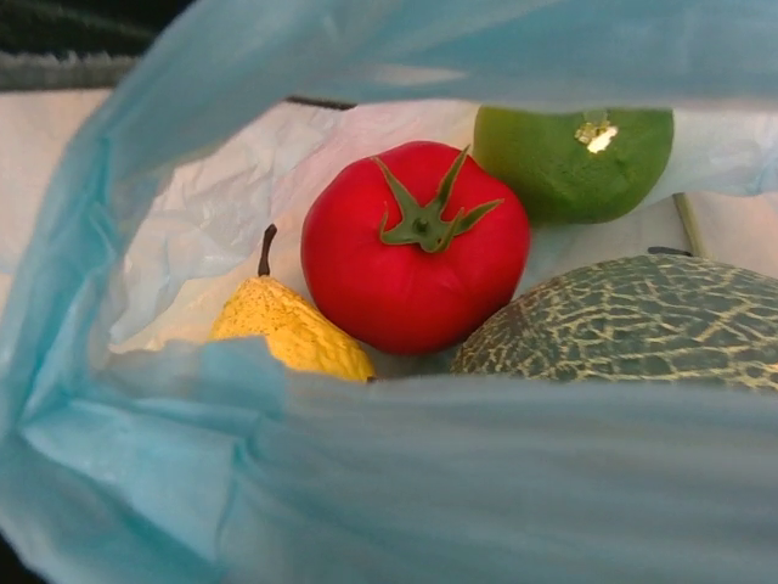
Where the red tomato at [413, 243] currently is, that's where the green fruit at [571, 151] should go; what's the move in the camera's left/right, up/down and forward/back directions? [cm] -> 5.9 cm to the left, 3.4 cm down, 0.7 cm back
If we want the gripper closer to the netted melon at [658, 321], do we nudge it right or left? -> Right
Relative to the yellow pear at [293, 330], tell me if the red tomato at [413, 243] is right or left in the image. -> Right
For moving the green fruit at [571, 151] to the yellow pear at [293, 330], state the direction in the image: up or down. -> Down
